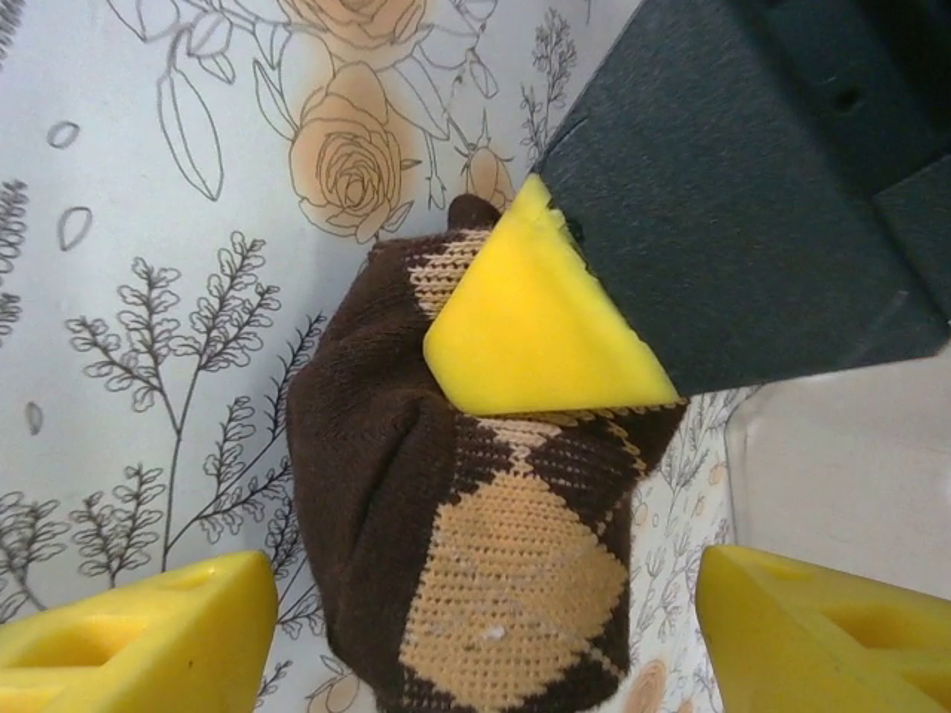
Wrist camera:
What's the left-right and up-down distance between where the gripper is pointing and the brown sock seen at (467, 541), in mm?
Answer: Left: 3mm and up: 10mm.
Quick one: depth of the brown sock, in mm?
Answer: 87mm.
